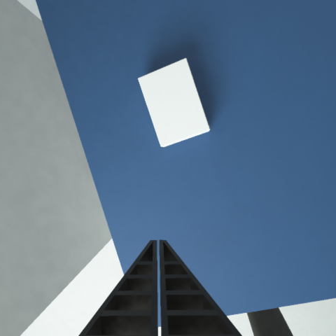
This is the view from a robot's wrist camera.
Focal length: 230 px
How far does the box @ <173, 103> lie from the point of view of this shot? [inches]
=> About 13.5 inches
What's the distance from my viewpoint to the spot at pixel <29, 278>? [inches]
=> About 23.4 inches
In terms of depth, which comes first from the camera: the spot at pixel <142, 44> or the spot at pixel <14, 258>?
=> The spot at pixel <142, 44>
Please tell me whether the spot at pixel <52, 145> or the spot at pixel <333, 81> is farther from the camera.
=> The spot at pixel <52, 145>
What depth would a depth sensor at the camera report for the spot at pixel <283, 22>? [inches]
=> About 13.9 inches
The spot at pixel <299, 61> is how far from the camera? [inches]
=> About 13.9 inches
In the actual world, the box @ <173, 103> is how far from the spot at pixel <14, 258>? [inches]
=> About 22.5 inches
